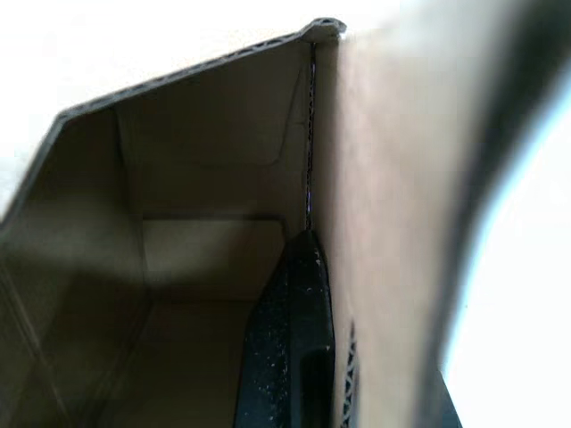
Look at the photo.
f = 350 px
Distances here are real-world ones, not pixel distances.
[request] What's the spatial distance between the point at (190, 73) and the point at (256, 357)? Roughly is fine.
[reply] I'd say 5 cm.
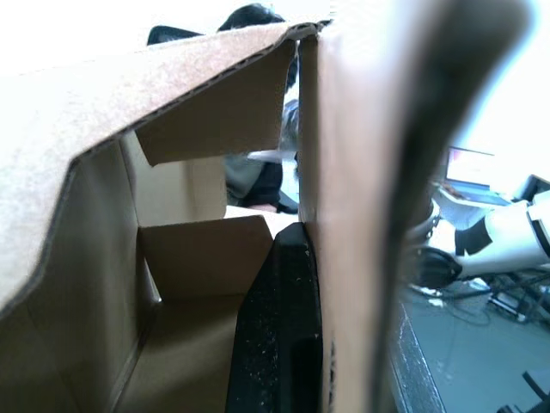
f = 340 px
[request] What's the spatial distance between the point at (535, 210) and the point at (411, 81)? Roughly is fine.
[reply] I'd say 39 cm.
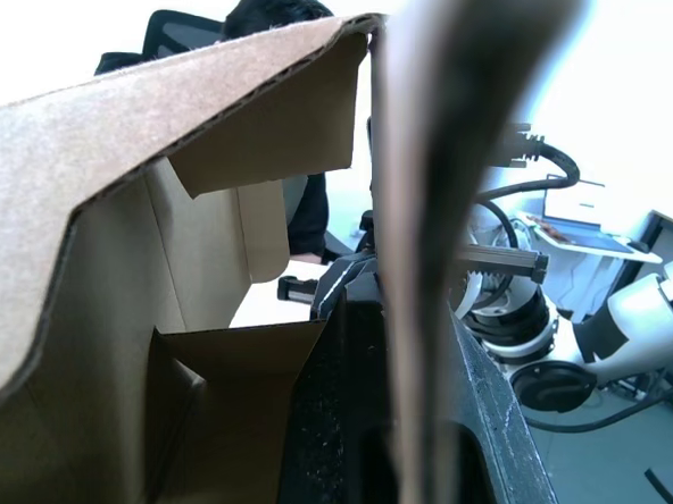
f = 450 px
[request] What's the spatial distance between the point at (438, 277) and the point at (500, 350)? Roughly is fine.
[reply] I'd say 31 cm.
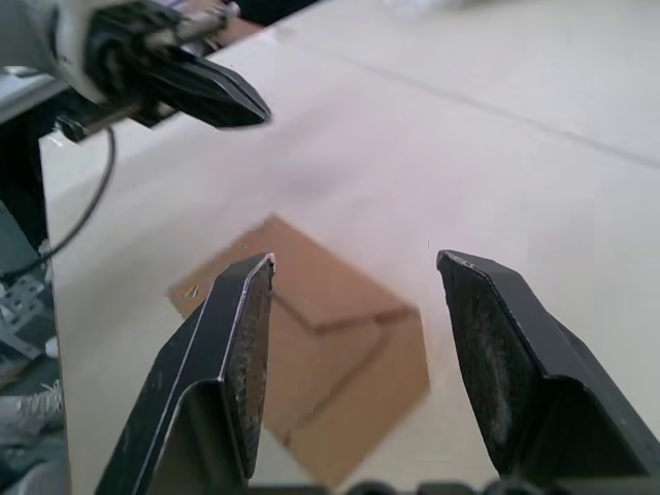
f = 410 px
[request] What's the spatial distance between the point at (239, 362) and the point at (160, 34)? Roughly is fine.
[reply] I'd say 20 cm.
